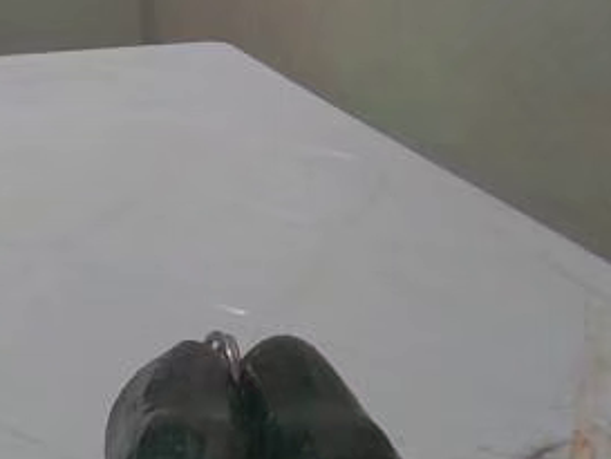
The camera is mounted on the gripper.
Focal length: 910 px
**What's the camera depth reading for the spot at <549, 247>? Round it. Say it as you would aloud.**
eighteen inches

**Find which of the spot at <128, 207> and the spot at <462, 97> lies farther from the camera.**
the spot at <462, 97>

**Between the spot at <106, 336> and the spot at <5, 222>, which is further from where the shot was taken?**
the spot at <5, 222>

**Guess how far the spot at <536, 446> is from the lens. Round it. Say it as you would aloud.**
eleven inches

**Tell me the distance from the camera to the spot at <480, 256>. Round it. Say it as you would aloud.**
seventeen inches

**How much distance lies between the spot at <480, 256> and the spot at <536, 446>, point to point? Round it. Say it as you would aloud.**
six inches

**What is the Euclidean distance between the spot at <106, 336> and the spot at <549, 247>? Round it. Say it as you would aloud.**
nine inches

